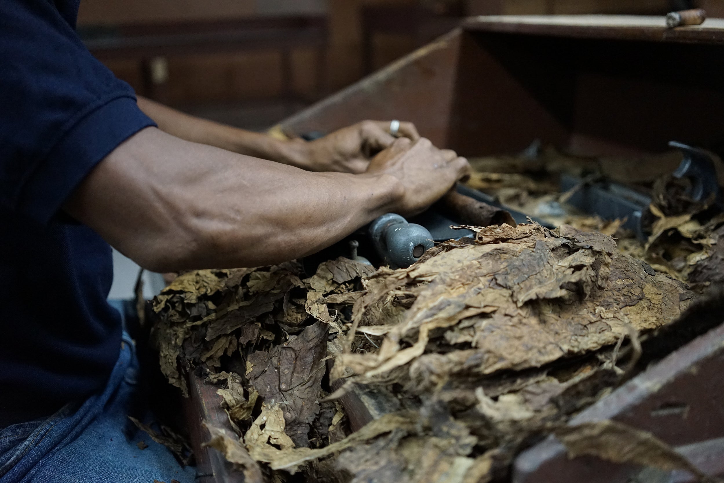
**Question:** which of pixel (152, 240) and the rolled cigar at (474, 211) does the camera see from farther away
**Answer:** The rolled cigar at (474, 211)

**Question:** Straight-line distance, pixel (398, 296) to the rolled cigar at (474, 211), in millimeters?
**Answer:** 203 millimeters

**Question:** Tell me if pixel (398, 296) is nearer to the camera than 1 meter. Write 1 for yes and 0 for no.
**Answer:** 1

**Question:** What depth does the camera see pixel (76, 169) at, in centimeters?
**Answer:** 65.8 centimeters

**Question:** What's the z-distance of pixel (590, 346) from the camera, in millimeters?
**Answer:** 667 millimeters

